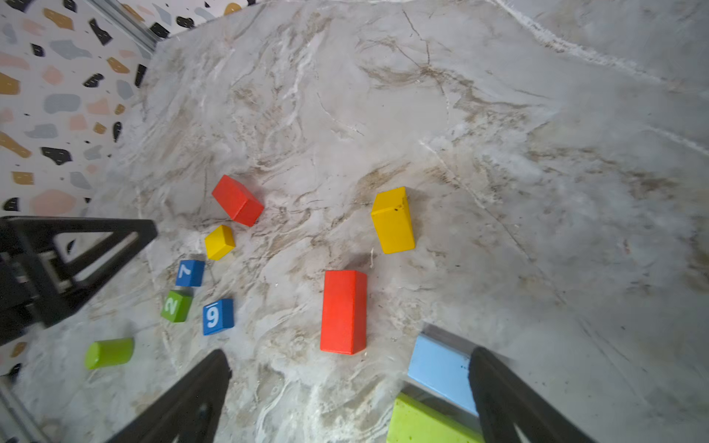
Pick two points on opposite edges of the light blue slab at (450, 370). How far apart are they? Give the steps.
True size ≈ 3.2 cm
Opposite edges: (438, 394), (460, 352)
Apparent size = sqrt((460 - 438)^2 + (394 - 352)^2) = 47 px
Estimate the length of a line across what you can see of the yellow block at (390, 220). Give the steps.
True size ≈ 3.1 cm
Opposite edges: (374, 224), (410, 217)
Apparent size = sqrt((410 - 374)^2 + (224 - 217)^2) = 37 px
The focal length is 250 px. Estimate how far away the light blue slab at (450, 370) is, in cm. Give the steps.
Depth = focal length * true size / apparent size = 250 * 3.2 / 47 = 17.0 cm
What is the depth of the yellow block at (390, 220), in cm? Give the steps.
Depth = focal length * true size / apparent size = 250 * 3.1 / 37 = 20.9 cm
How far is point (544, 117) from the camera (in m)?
0.207
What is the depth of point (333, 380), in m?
0.218
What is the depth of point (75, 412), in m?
0.349
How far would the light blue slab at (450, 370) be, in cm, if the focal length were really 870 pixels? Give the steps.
Depth = focal length * true size / apparent size = 870 * 3.2 / 47 = 59.2 cm
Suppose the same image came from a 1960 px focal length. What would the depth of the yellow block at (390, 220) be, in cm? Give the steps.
Depth = focal length * true size / apparent size = 1960 * 3.1 / 37 = 164.2 cm
